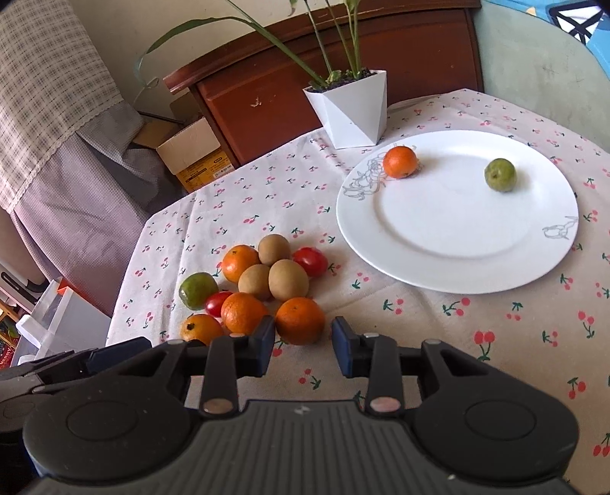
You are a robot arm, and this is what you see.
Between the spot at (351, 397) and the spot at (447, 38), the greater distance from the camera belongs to the spot at (447, 38).
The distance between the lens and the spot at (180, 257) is 11 inches.
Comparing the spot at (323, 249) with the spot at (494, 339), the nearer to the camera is the spot at (494, 339).
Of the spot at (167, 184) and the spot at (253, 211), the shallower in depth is the spot at (253, 211).
